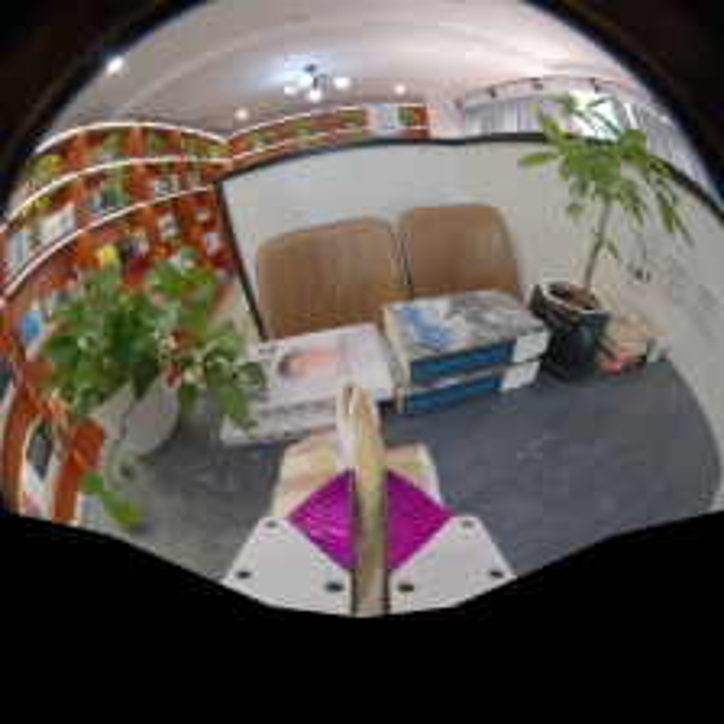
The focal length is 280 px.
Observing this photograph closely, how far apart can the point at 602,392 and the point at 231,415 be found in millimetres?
522

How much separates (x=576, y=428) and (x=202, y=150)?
4061 mm

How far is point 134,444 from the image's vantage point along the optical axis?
0.33 m

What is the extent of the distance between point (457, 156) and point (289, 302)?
1.11m

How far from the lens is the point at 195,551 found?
224mm

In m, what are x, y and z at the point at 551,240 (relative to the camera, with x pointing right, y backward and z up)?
(0.611, -0.701, 0.390)

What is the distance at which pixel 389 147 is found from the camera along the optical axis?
1.02 meters

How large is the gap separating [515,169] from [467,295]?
76.5 cm

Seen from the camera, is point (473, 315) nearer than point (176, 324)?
No

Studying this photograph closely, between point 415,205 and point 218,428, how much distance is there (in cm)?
127.5

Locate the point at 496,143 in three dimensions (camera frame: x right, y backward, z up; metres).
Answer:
(0.516, -0.743, 0.840)

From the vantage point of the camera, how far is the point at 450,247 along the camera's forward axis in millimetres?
858

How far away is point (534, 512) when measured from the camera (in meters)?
0.22

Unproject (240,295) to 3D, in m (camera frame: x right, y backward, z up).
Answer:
(-1.462, -3.118, 0.785)

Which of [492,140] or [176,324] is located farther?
[492,140]

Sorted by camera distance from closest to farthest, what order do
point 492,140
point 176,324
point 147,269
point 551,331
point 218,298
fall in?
1. point 176,324
2. point 551,331
3. point 492,140
4. point 147,269
5. point 218,298

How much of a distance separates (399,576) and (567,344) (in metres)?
0.39

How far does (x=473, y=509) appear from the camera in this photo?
0.24m

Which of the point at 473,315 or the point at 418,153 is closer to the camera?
the point at 473,315

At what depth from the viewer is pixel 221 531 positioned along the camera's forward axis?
24.9cm

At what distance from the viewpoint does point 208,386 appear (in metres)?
0.33

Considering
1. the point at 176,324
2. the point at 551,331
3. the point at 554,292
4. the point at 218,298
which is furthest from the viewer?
the point at 218,298

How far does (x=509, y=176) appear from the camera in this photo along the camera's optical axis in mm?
773
